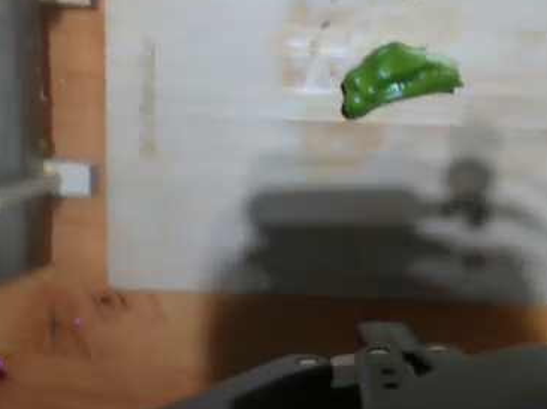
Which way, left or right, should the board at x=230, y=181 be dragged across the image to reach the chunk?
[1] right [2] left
1
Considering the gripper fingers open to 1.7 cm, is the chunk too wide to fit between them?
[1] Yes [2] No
1
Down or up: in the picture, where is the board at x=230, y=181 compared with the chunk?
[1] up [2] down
2
